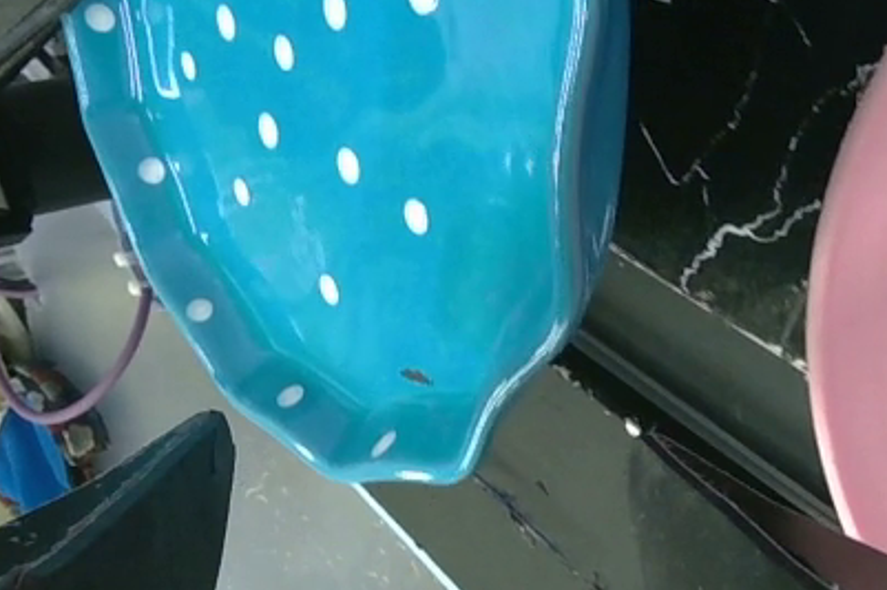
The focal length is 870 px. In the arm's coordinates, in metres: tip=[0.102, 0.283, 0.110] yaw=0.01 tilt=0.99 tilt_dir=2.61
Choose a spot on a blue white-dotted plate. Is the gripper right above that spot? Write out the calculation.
Blue white-dotted plate: at (350, 58)
Going straight down, the gripper lands at: (494, 421)
Error right in the image ≈ -0.056 m
Error up in the image ≈ 0.059 m
Image right, in the arm's axes = (cos(yaw), sin(yaw)) = (cos(0.01), sin(0.01)) = (1.000, 0.010)
Image up, in the arm's axes = (-sin(yaw), cos(yaw)) = (-0.010, 1.000)
Move = error right × image right + error up × image up = -0.056 × (1.000, 0.010) + 0.059 × (-0.010, 1.000) = (-0.057, 0.058) m
New position = tip + move = (0.102, 0.283) + (-0.057, 0.058) = (0.045, 0.341) m
Distance to move = √((-0.057)² + 0.058²) = 0.081 m
Lined up (within 0.02 m)? 0.081 ≥ 0.02, so no
